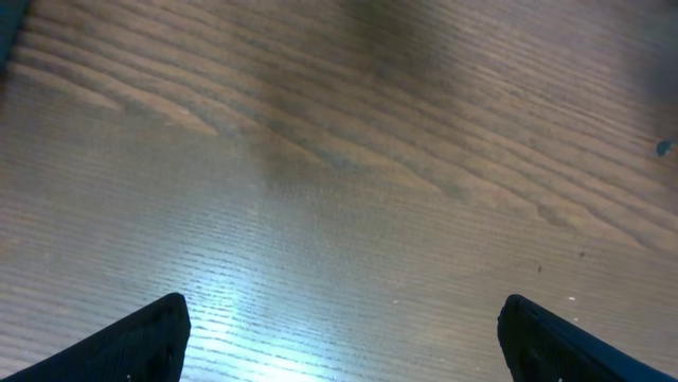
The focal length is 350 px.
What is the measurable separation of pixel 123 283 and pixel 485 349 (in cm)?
26.2

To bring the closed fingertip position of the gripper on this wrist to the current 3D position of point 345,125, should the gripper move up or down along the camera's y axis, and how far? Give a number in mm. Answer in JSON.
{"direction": "up", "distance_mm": 79}

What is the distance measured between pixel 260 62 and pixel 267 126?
43mm

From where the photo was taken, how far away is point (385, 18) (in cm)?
24.1

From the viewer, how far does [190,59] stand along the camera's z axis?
0.731 feet

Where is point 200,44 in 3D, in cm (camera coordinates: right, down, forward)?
(-9.2, -9.6, 22.3)

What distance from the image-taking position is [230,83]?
0.227 metres

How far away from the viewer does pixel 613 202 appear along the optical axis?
274 mm

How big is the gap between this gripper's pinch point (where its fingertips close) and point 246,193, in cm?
15.3

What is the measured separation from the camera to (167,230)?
224mm

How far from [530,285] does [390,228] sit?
12.2 cm

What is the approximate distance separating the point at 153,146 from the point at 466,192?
219 mm

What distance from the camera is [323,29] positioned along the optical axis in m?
0.235

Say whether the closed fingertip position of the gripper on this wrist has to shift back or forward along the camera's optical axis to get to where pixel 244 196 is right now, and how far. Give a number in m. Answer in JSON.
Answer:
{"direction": "forward", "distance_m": 0.135}

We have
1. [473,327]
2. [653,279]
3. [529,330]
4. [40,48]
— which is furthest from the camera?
[653,279]

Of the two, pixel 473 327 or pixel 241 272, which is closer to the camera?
pixel 241 272

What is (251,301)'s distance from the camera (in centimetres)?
23.4

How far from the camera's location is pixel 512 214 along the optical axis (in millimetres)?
261

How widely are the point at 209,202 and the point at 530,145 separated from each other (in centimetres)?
23.8

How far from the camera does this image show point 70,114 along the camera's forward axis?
21.3cm

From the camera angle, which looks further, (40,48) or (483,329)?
(483,329)

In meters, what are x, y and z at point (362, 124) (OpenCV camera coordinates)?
(0.015, -0.047, 0.241)

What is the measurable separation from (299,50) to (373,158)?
0.089 m

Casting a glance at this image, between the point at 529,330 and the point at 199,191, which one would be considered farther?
the point at 199,191

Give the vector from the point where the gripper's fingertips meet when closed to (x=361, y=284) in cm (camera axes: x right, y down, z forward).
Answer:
(1.5, 3.3, 15.0)

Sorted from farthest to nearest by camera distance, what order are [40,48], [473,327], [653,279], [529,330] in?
[653,279], [473,327], [40,48], [529,330]

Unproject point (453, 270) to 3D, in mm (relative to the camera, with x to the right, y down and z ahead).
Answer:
(84, 58, 255)
